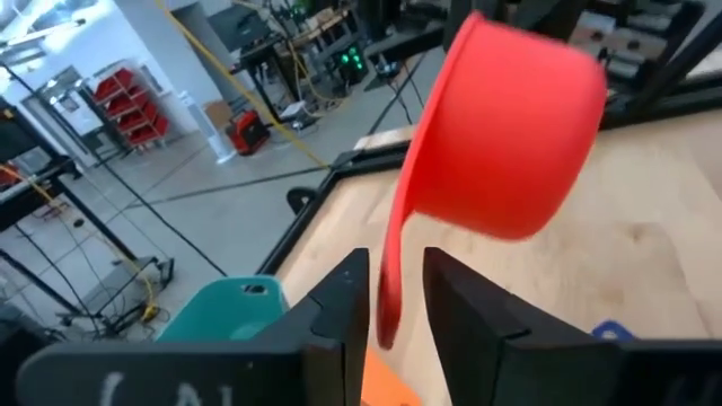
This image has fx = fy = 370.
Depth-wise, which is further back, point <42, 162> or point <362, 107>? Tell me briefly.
point <362, 107>

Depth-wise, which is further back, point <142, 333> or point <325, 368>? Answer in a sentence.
The more distant is point <142, 333>.

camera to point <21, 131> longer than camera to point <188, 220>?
no

